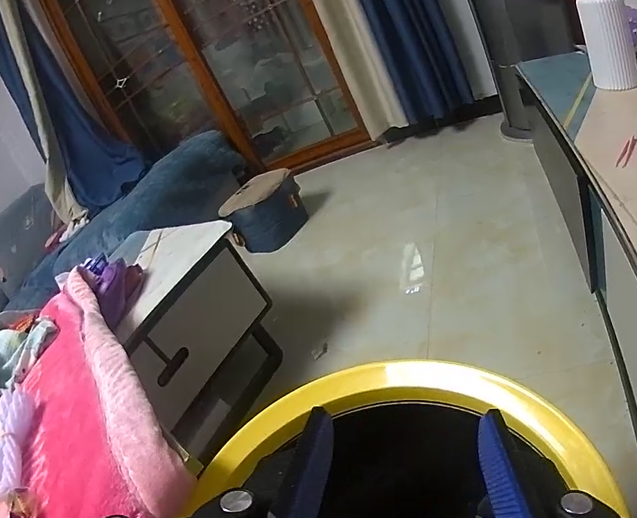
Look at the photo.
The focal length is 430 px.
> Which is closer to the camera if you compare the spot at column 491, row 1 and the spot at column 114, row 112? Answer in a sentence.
It's the spot at column 491, row 1.
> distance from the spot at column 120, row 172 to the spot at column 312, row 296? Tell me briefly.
Approximately 6.0 ft.
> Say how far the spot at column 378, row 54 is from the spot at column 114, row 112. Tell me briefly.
roughly 6.3 ft
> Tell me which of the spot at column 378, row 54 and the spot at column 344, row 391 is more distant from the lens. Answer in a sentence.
It would be the spot at column 378, row 54.
